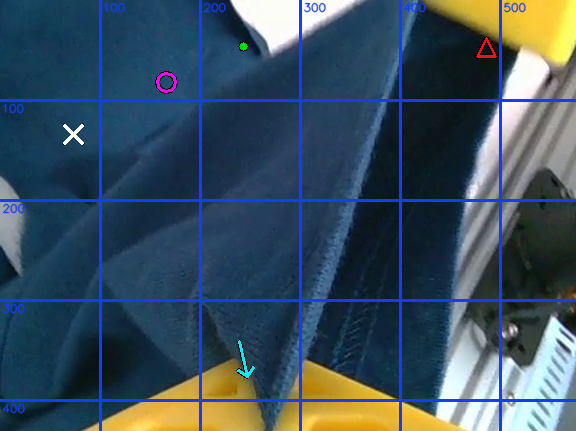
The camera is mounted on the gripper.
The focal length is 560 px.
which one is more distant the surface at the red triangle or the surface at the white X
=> The surface at the white X.
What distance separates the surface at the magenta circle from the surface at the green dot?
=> 0.079 m.
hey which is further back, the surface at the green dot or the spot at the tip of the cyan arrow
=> The surface at the green dot.
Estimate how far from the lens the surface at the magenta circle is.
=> 0.340 m.
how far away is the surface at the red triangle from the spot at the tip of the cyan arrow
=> 0.105 m.
